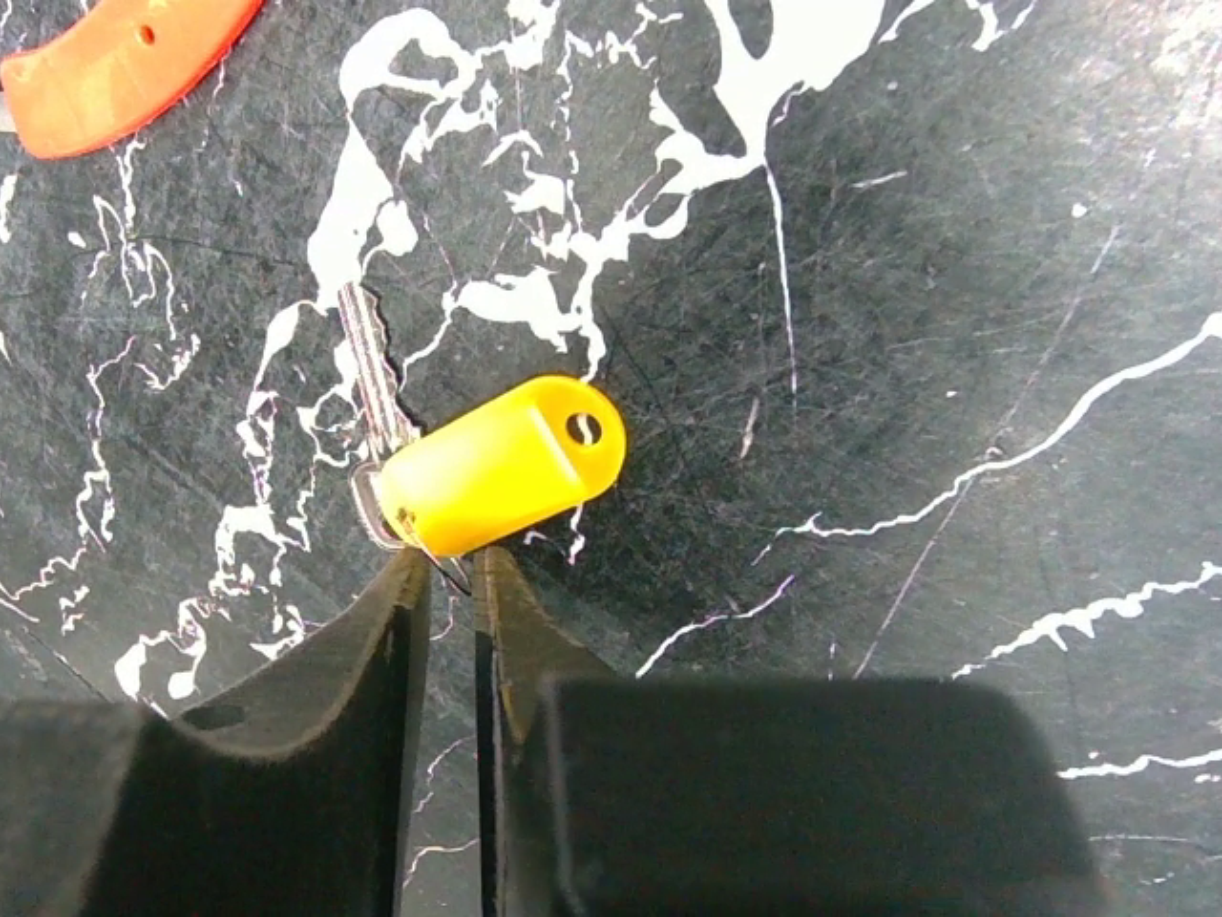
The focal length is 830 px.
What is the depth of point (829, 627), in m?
0.133
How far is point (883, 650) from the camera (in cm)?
13.1
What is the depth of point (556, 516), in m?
0.145
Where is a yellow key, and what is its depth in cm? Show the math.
Pixel: (526, 457)
Edges: (474, 411), (530, 523)
Apparent size = sqrt((530 - 474)^2 + (523 - 411)^2) = 125 px
True size ≈ 2.1 cm
Depth = focal length * true size / apparent size = 830 * 2.1 / 125 = 13.9 cm
